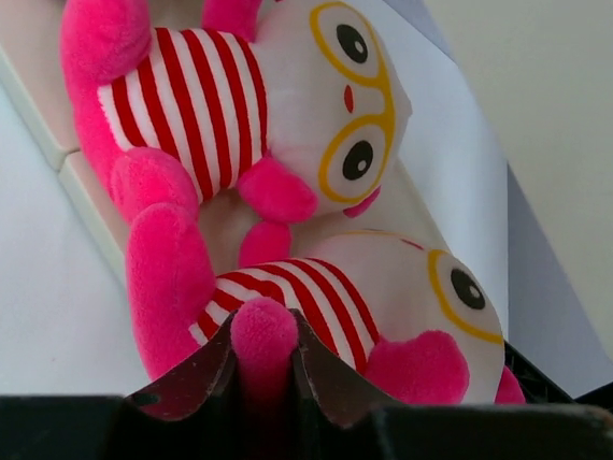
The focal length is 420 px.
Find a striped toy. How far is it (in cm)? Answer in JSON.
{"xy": [285, 110], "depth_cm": 20.3}
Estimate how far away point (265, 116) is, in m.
0.202
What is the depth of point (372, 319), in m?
0.189
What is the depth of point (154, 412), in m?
0.066
